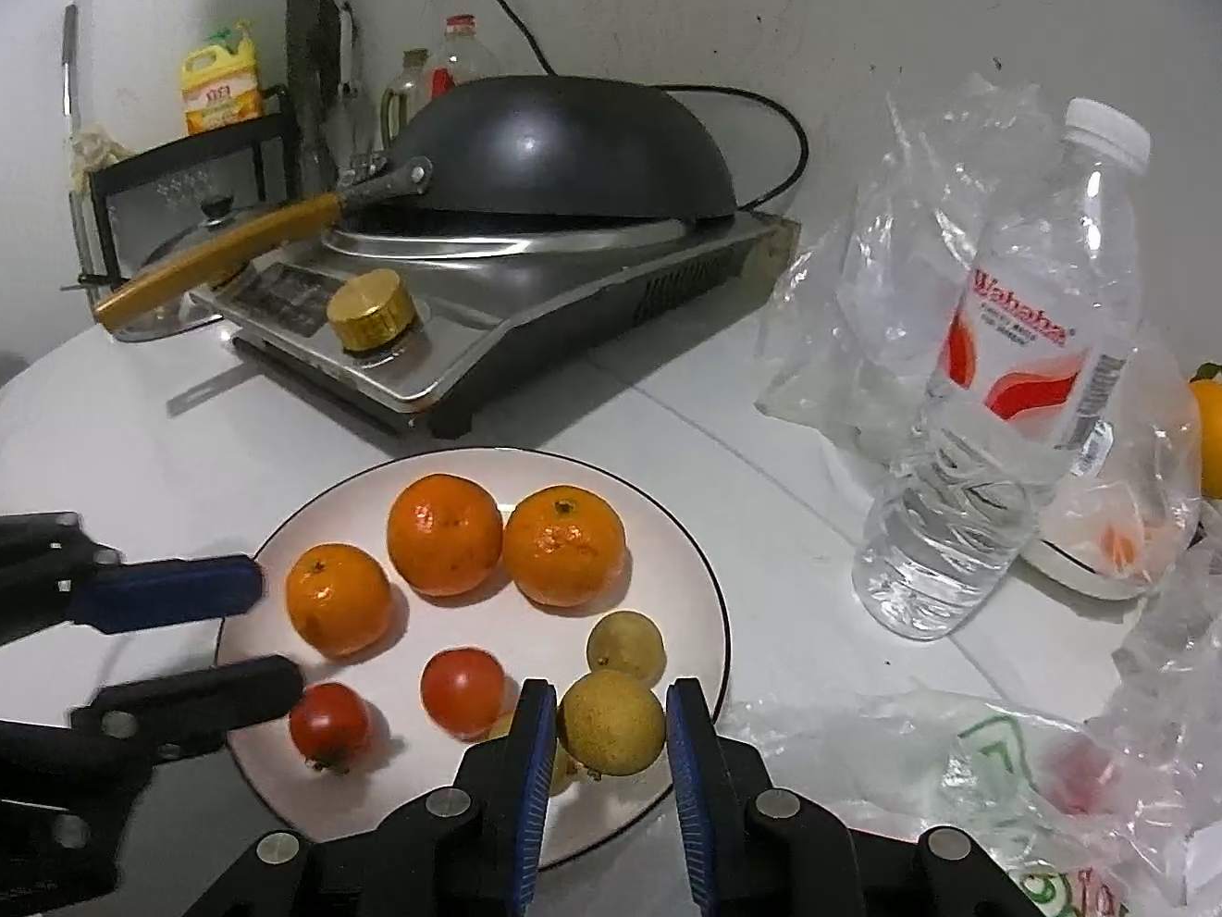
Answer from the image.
Q1. Determine whether the orange at (562, 535) is narrower than 2.5 cm.
A1. No

Q2. So how far away from us is the orange at (562, 535) in this picture?
A2. Its depth is about 19.3 cm.

Q3. Compute the depth of the plastic bag at (856, 322) in camera coordinates.
A3. That's 25.0 cm.

Q4. ok so the yellow fruit at (609, 714) and the white plate at (671, 585), which one is further away from the camera in this shot
A4. That would be the white plate.

